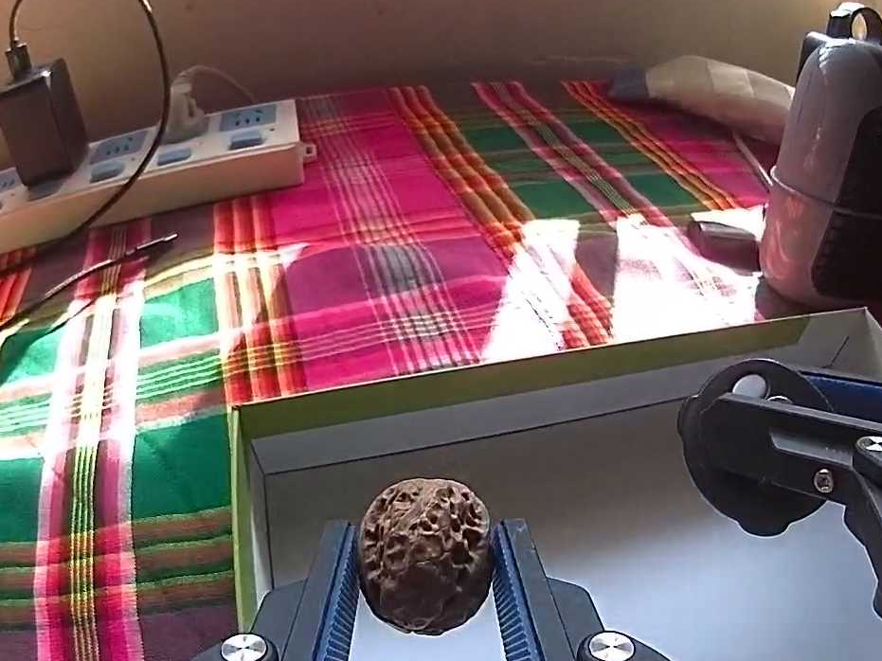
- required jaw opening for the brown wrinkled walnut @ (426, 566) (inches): 1
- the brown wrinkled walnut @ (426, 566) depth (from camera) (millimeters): 100
